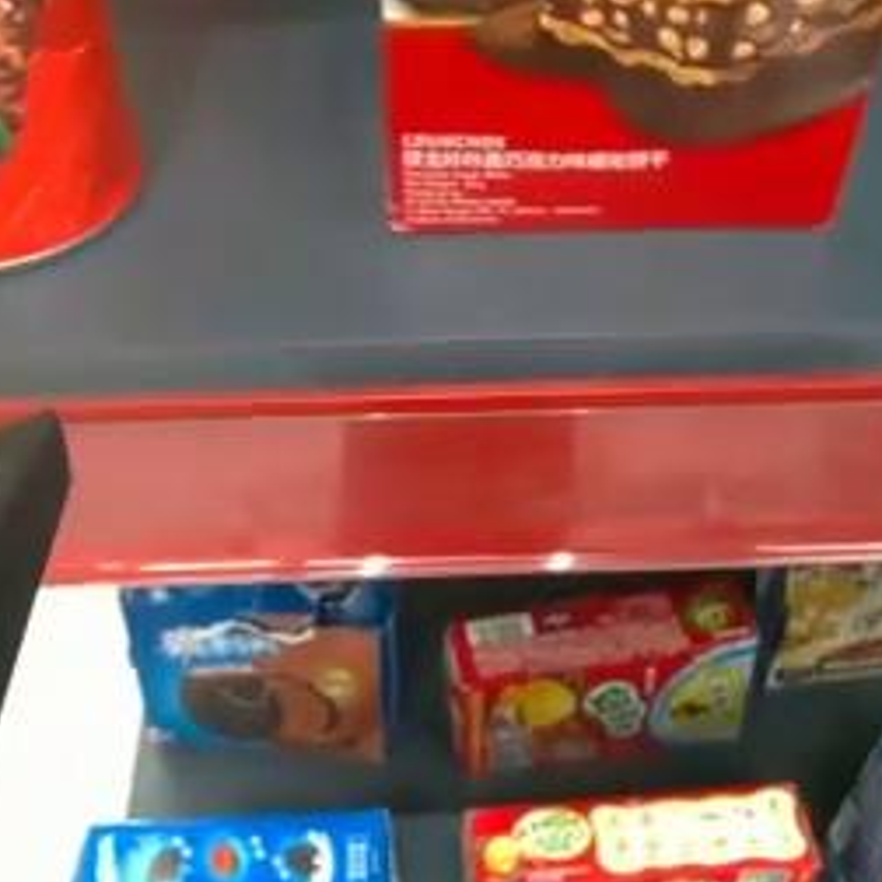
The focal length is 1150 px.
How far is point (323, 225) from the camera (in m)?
0.252
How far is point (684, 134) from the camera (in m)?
0.230
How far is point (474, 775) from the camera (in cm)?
57.1
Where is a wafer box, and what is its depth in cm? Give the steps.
Pixel: (635, 22)
Endpoints: (386, 57), (880, 57)
Apparent span = 880 − 386 = 494 px
True span ≈ 9.4 cm
Distance = focal length × true span ÷ apparent span = 1150 × 9.4 ÷ 494 = 21.9 cm
